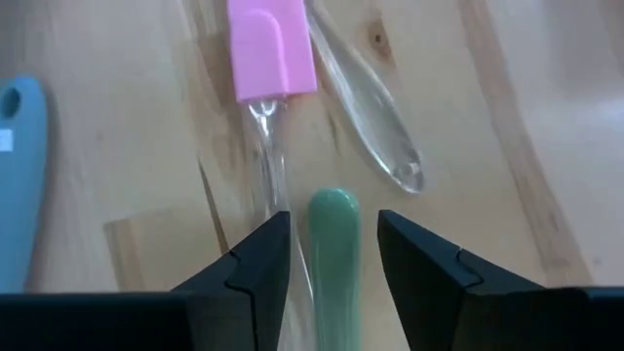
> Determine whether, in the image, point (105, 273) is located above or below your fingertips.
In the image, point (105, 273) is below the fingertips.
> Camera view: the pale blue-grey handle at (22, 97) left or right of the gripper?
From what I can see, left.
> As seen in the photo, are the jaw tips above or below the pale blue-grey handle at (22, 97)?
The jaw tips appear below the pale blue-grey handle at (22, 97) in the photo.
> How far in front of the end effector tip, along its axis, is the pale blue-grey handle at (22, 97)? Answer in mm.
I'd say 27 mm.
